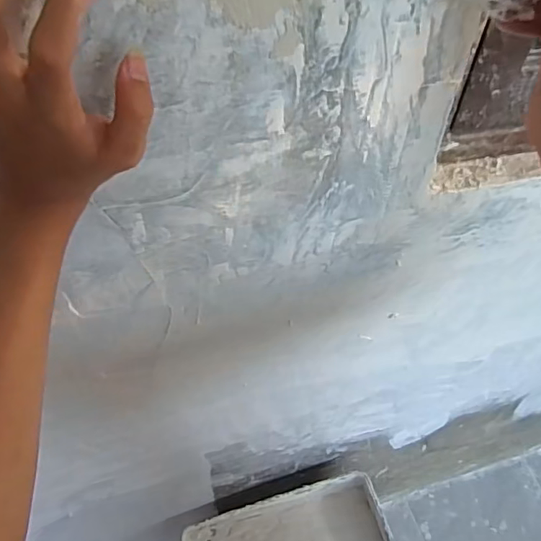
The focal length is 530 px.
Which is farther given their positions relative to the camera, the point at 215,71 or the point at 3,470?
the point at 215,71

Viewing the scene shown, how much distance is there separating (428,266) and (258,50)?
331 millimetres

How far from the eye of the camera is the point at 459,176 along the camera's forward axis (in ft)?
1.632

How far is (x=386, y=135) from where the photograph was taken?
0.418 meters

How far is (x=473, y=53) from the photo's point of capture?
1.383ft

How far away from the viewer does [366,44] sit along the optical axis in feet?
1.164

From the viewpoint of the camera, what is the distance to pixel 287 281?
52.1 cm

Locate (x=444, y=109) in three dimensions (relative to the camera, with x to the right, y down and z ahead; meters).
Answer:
(0.139, -0.126, 0.414)

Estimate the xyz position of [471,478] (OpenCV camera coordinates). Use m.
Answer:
(0.574, 0.593, 1.438)

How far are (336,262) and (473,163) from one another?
16.5 cm

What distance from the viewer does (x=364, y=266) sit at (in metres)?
0.538

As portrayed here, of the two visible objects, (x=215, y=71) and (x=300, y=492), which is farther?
(x=300, y=492)

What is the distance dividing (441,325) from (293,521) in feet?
1.600

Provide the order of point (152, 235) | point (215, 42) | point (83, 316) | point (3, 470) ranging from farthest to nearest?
point (83, 316), point (152, 235), point (215, 42), point (3, 470)

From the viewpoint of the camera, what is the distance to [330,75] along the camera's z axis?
1.196 ft

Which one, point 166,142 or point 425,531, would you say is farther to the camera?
point 425,531

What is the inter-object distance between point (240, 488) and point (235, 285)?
1.900ft

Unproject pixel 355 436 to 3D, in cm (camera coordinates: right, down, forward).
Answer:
(15.5, 30.0, 92.9)

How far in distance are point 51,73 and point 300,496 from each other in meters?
0.868

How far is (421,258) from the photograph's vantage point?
1.836 feet

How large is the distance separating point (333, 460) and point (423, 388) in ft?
0.844

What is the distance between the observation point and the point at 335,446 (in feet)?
3.083

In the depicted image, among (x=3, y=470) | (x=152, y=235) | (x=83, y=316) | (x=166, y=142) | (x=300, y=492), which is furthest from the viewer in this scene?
(x=300, y=492)
